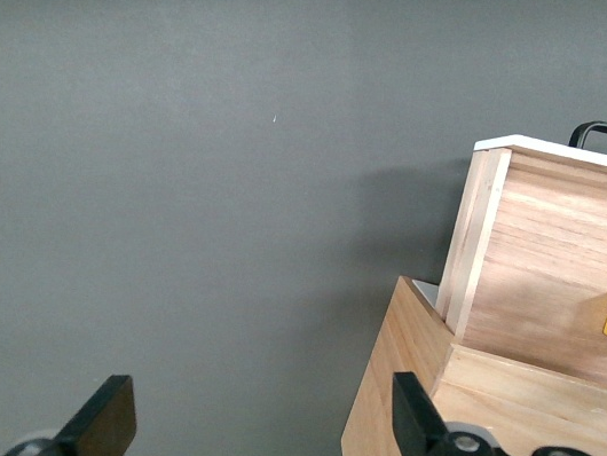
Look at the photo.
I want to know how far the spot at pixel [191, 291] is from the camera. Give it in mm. 581 mm
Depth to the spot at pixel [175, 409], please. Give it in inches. 24.3 in
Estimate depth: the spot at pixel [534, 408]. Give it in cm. 38.1 cm
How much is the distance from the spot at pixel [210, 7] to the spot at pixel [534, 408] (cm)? 52.9 cm
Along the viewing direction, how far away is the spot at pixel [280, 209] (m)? 0.559 m
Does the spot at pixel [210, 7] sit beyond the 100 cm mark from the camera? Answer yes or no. no
